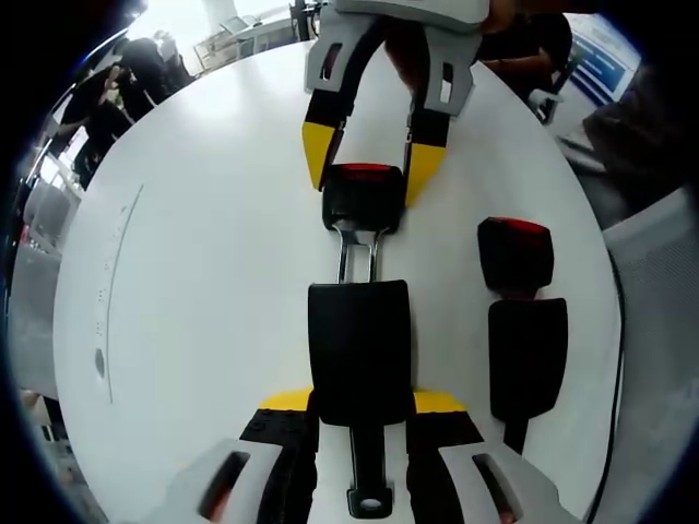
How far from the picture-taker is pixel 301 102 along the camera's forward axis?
0.204 metres

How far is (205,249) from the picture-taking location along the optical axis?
15.7 centimetres

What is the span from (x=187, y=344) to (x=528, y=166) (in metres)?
0.348

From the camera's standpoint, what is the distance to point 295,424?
69 mm

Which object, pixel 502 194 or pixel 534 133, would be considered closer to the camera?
pixel 502 194

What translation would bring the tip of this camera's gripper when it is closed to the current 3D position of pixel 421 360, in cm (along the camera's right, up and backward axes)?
(3.4, 0.9, -1.5)

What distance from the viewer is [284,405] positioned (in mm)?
81

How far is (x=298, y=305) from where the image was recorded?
5.61 inches

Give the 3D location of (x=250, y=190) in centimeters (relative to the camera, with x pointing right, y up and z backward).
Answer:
(-9.2, 7.4, -17.0)

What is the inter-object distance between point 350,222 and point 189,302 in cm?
13.9

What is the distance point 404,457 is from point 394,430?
0.91 inches

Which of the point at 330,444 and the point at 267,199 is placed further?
the point at 267,199

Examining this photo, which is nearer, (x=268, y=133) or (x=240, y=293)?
(x=240, y=293)

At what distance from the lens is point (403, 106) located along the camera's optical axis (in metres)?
0.193

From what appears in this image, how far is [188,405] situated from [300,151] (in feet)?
0.771

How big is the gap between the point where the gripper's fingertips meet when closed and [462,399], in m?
0.065

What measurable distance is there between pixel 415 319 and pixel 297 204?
11.6 centimetres

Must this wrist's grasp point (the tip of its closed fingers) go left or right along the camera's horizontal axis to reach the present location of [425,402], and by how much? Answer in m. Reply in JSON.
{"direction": "right", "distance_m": 0.025}

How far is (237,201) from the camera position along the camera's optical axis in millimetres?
168

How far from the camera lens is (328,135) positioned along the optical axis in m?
0.120

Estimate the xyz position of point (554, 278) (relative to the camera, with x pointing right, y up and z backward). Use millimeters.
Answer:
(157, -1, -139)

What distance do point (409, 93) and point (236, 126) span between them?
20.6 centimetres

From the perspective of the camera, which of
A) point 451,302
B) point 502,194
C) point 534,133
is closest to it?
point 451,302

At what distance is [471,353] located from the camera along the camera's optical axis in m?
0.130

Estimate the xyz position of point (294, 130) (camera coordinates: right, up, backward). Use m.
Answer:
(-0.064, 0.145, -0.188)

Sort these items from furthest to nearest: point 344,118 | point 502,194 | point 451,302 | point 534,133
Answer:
1. point 534,133
2. point 502,194
3. point 451,302
4. point 344,118

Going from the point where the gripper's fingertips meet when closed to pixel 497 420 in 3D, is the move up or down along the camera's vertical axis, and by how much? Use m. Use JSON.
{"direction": "down", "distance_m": 0.039}
